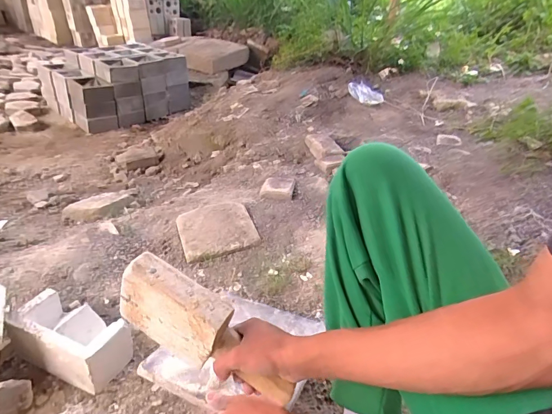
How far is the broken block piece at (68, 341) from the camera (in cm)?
70.4
